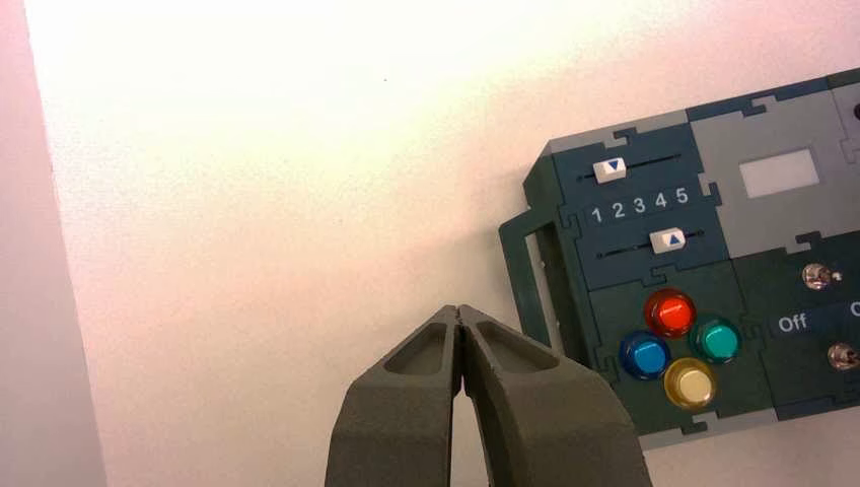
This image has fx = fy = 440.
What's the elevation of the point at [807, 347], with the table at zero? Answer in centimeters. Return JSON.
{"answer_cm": 8.6}
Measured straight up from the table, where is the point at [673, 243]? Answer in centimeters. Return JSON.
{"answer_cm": 9.0}
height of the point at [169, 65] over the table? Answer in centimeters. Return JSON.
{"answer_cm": 0.0}
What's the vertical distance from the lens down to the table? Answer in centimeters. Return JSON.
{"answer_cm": 38.7}
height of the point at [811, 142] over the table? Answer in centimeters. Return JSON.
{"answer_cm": 8.5}
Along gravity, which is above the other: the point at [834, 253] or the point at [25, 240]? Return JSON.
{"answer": "point at [834, 253]"}
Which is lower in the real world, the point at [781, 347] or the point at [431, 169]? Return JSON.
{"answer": "point at [431, 169]"}
